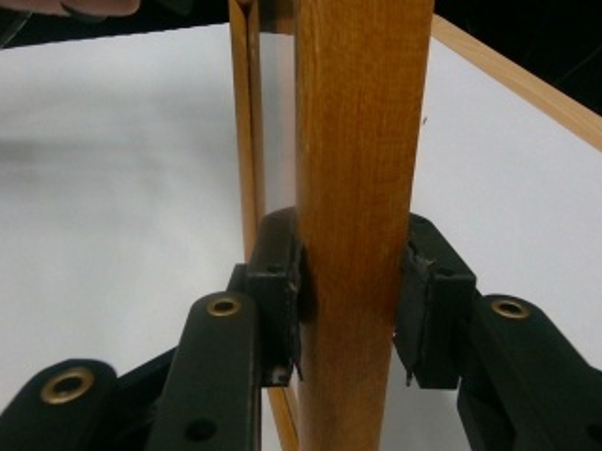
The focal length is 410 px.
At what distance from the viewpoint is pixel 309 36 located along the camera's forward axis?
6.7 cm

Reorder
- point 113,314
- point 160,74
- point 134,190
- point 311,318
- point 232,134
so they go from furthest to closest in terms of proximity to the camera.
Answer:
point 160,74 → point 232,134 → point 134,190 → point 113,314 → point 311,318

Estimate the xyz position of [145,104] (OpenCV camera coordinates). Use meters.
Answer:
(-0.141, -0.111, 0.372)

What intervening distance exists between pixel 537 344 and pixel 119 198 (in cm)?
28.4

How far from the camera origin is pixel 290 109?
0.277 ft

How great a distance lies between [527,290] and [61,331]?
0.274m

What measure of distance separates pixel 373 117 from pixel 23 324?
0.764 ft

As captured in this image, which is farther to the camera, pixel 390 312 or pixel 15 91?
pixel 15 91

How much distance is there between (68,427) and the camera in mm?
49

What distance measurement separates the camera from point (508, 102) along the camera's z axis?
40.9 centimetres

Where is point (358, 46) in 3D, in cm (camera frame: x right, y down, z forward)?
(0.9, -2.9, 6.6)

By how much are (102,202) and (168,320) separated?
0.368 ft

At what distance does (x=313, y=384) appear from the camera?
96mm

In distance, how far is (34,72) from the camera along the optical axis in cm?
39.9

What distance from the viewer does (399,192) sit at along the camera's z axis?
0.257ft

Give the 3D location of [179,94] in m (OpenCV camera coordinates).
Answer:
(-0.115, -0.124, 0.386)

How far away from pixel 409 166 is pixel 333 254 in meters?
0.022

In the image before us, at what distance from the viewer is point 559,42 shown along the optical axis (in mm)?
1224

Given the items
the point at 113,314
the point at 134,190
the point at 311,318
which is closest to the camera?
the point at 311,318

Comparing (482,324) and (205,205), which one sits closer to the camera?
(482,324)

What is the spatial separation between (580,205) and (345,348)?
0.301 metres

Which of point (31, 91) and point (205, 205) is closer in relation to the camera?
point (205, 205)

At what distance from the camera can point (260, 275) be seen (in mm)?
73
